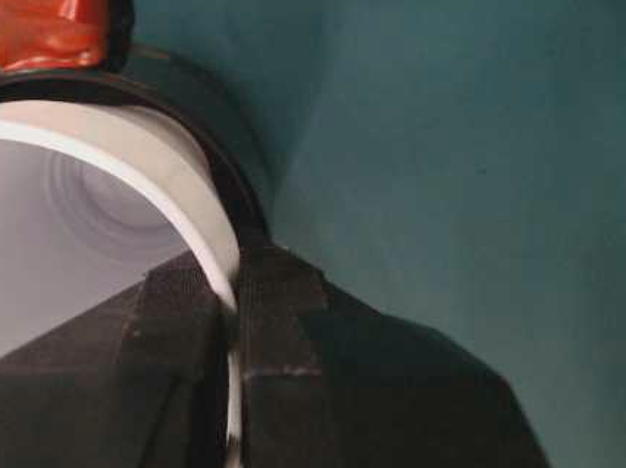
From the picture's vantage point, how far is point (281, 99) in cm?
22.2

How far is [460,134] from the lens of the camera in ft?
0.74

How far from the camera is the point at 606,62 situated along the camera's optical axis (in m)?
0.22

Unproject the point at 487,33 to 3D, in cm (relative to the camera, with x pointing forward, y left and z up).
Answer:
(21.9, -4.1, 4.7)

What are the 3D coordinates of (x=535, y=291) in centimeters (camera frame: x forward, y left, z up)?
(23.6, -5.7, -1.5)

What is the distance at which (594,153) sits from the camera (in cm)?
22.7

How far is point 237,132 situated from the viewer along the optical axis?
8.69 inches

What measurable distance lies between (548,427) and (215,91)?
0.12 meters

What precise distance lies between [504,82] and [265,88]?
57 mm

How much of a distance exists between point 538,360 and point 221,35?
116mm

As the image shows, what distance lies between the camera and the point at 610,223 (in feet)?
0.76

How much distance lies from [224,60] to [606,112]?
3.64 inches

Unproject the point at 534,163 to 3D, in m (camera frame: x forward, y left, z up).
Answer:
(0.227, -0.054, 0.017)

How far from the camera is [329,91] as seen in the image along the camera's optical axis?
22.2cm

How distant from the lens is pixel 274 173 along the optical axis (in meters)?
0.23

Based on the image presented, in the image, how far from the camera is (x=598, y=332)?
0.786 feet

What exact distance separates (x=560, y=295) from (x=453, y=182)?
0.04 m

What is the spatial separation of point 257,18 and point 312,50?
1.5 centimetres
